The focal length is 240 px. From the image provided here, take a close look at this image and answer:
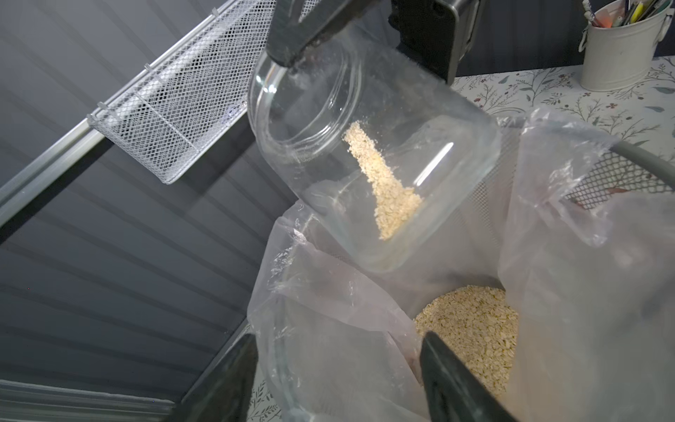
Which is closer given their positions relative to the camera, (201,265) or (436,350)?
(436,350)

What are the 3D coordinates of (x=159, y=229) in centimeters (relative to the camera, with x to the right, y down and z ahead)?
(-34.6, 3.4, 45.9)

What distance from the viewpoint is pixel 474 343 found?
0.313 m

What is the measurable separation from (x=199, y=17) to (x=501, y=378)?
0.667 meters

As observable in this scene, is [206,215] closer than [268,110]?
No

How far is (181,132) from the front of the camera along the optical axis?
14.54 inches

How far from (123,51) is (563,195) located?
1.846ft

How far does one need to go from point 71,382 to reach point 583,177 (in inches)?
30.87

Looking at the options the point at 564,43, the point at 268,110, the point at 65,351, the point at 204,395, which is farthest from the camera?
the point at 564,43

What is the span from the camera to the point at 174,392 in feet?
1.894

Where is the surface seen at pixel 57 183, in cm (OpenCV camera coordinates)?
(-43.1, -4.0, 36.3)

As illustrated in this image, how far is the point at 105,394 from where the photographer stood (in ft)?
1.589

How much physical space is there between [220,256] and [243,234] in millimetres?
69

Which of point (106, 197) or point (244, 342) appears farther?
point (106, 197)

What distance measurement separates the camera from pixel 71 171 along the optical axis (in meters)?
0.368

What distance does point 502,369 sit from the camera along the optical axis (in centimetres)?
28.0

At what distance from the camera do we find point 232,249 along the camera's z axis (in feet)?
1.836

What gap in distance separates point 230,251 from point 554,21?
2.937 ft

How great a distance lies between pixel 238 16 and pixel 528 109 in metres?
0.630

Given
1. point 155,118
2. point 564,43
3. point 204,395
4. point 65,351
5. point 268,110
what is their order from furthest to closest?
point 564,43 > point 65,351 > point 155,118 > point 268,110 > point 204,395

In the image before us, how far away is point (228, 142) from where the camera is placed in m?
0.491

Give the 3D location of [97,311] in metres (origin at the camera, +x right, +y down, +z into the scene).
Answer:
(-0.445, 0.174, 0.437)

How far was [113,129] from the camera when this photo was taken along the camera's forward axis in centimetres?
31.8
